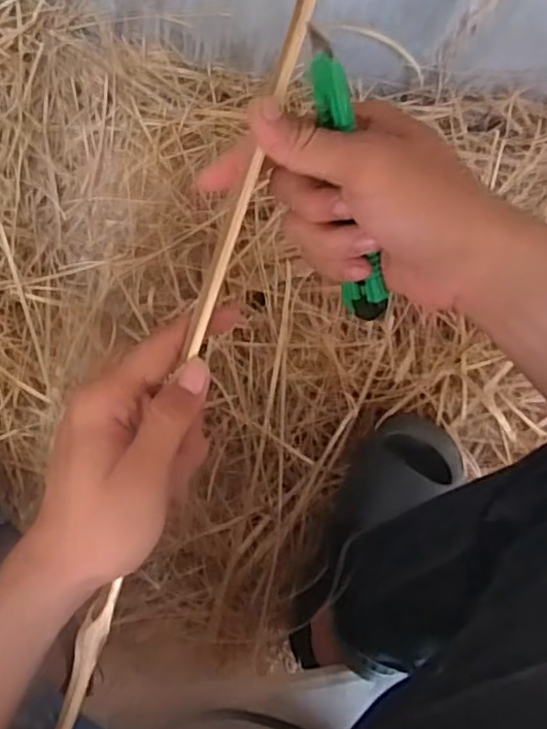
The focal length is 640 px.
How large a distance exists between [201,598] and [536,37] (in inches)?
29.78

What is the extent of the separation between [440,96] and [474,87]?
47mm

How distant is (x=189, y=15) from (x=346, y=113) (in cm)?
61.8

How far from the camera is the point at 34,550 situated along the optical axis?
30.1cm

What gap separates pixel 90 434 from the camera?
0.967ft

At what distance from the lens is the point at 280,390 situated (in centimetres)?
77.9

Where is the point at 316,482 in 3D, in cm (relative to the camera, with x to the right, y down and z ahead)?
(4.3, 13.9, 80.8)

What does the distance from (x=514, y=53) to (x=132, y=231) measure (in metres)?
0.525

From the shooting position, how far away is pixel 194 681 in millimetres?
777

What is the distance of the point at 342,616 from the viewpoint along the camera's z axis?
0.672m

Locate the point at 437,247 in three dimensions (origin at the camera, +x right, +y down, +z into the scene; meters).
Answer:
(0.068, -0.052, 0.288)

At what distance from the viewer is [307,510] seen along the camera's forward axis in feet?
2.665

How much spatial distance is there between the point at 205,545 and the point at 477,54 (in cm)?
67.6

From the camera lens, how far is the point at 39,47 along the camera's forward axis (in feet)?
2.500

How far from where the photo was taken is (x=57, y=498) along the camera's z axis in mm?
298

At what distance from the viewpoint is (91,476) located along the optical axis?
11.45 inches

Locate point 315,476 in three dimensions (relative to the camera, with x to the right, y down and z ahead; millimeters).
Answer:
(42, 132, 805)
